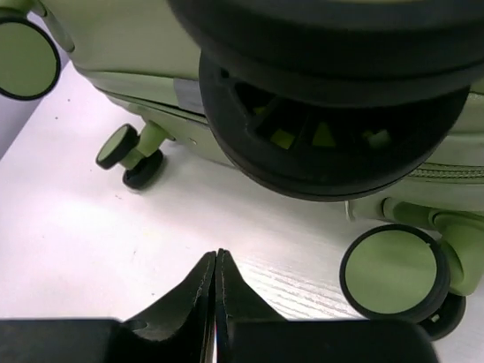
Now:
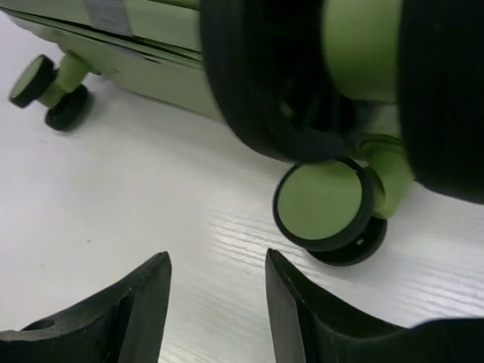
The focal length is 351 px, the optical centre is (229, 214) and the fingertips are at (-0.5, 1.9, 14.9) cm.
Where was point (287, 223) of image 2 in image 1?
[354, 292]
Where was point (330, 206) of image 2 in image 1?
[403, 279]
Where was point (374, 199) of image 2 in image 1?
[450, 274]
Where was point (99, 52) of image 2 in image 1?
[177, 123]
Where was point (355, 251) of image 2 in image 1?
[433, 326]
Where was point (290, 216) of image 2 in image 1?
[357, 285]
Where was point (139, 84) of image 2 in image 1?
[211, 150]
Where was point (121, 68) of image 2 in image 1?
[197, 138]
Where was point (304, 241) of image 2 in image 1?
[373, 314]
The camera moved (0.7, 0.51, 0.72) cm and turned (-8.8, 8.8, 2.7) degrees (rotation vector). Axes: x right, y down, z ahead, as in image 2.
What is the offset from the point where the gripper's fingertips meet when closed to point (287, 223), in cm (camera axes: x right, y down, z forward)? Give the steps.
Match in image 1: (354, 292)
Lens distortion: small
Without the rotation = (354, 292) rotated by (8.8, -8.8, -2.7) degrees = (296, 230)
Shift in x = 296 - 287 = 9 px, too small to triangulate
Depth ≈ 18.3 cm
Right of the camera = (x - centre x) × depth / focal length = (287 - 229) × 18.3 / 351 = 3.0 cm
Down from the camera = (y - centre y) × depth / focal length = (223 - 214) × 18.3 / 351 = 0.5 cm
From the fingertips = (right, down, depth) - fingertips = (3.0, 0.5, 18.3) - (-0.5, 1.9, 14.9) = (3.5, -1.4, 3.4) cm
Would closing now pinch that exact spot? no
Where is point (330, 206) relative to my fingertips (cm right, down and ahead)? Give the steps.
Match in image 1: (403, 279)
Lens distortion: small
Without the rotation = (403, 279) rotated by (8.8, -8.8, -2.7) degrees = (340, 216)
Shift in x = 340 - 330 = 10 px
Pixels from centre = 340 - 229 = 111 px
Depth = (focal length × move right - pixels from centre × move ahead) / shift = (351 × 0.7 - 111 × 0.72) / 10 = (245.7 - 79.92) / 10 = 165.78 / 10 = 16.6 cm
Right of the camera = (x - centre x) × depth / focal length = (330 - 229) × 16.6 / 351 = 4.8 cm
Down from the camera = (y - centre y) × depth / focal length = (206 - 214) × 16.6 / 351 = -0.4 cm
From the fingertips = (right, down, depth) - fingertips = (4.8, -0.4, 16.6) - (-0.5, 1.9, 14.9) = (5.3, -2.3, 1.7) cm
Would closing now pinch that exact spot? no
